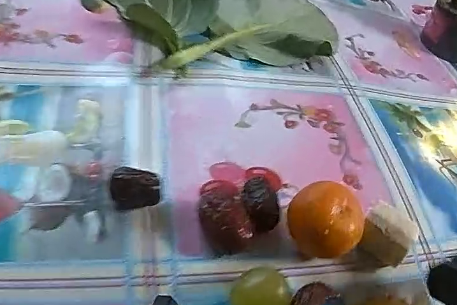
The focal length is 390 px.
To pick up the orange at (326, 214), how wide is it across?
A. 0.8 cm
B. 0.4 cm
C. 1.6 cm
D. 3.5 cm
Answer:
D. 3.5 cm
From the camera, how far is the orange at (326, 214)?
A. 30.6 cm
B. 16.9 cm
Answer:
B. 16.9 cm
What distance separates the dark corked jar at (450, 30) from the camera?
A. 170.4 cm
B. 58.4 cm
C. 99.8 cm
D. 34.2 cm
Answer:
D. 34.2 cm
